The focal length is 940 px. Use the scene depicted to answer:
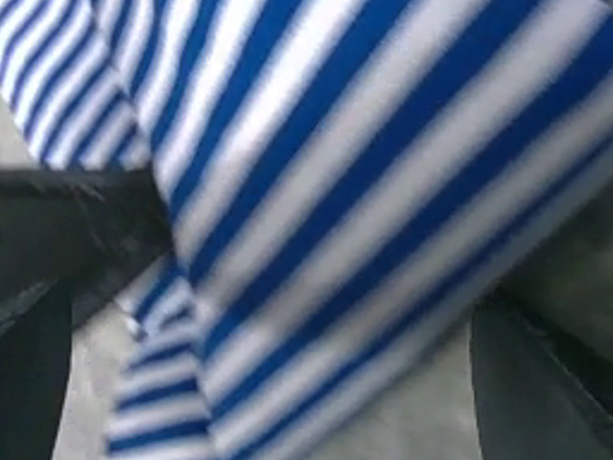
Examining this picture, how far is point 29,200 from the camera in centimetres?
16.4

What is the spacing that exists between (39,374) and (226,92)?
0.048m

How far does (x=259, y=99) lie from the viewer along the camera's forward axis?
125mm

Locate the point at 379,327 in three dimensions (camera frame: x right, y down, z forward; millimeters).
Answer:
(11, 15, 143)

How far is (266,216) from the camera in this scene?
0.449 ft

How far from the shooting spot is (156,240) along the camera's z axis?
16.9cm

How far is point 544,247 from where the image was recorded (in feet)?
0.453

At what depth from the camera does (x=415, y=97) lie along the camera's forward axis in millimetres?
108

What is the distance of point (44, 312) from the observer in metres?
0.138

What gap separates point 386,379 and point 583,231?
0.044 meters

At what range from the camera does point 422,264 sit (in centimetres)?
12.8

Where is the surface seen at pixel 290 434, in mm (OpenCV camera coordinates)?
(-3, 37, 174)

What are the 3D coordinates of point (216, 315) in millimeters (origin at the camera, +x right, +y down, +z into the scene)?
(-15, 14, 161)

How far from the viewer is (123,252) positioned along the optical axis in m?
0.167
